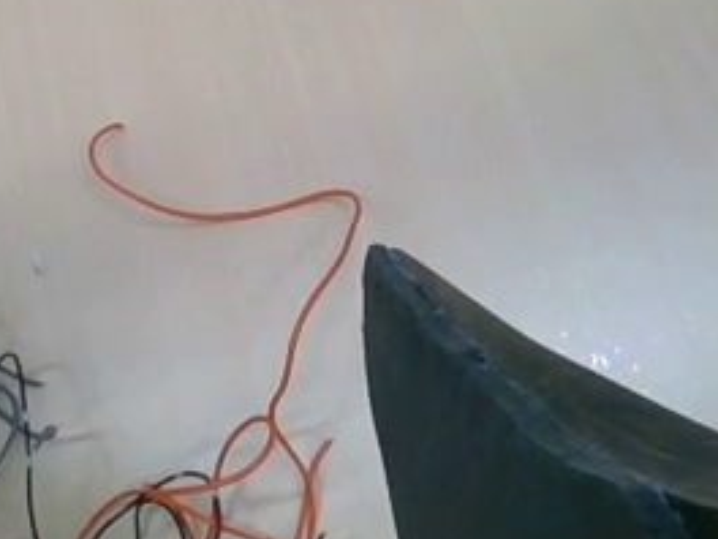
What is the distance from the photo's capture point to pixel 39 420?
1.143ft

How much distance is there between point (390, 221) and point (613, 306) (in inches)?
2.82

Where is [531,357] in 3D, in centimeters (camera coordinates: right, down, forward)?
(1.6, 0.8, 10.9)

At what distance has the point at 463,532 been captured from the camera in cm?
10.6

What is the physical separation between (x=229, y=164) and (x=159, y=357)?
6.9cm

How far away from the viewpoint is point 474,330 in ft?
0.378

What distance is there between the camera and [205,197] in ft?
1.192

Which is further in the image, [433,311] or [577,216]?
[577,216]

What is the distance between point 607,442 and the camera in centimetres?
8.8

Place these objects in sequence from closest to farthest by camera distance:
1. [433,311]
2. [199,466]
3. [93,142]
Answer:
[433,311] < [199,466] < [93,142]

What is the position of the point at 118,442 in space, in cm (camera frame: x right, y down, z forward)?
(-7.7, 5.5, 34.5)

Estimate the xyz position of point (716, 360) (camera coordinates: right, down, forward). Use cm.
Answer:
(10.2, 2.5, 34.2)

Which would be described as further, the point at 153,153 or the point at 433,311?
the point at 153,153

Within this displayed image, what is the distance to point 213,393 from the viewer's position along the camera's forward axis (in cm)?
34.8

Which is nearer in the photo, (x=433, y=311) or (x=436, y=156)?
(x=433, y=311)

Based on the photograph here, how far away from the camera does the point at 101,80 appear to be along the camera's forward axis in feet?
1.234

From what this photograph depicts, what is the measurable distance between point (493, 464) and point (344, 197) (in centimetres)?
26.9

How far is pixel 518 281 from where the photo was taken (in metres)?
0.351

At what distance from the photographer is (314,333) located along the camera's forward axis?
13.80 inches

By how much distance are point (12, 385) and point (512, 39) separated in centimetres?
20.4

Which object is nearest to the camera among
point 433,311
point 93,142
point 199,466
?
point 433,311

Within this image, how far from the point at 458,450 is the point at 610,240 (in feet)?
0.841

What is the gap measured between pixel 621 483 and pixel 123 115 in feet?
1.049
